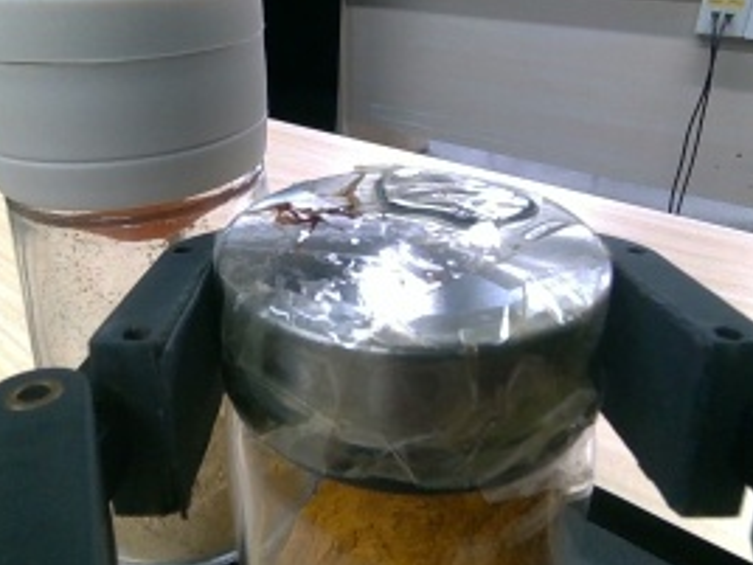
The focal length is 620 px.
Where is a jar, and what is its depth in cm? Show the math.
Position in the image: (414, 282)
Endpoints: (226, 372), (591, 372)
Size in the image = 591 - 226 = 365 px
Real size ≈ 4.8 cm
Distance from the camera = focal length * real size / size in the image = 620 * 4.8 / 365 = 8.2 cm
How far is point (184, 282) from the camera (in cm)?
8.4
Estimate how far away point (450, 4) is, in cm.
155.2
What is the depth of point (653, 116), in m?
1.355
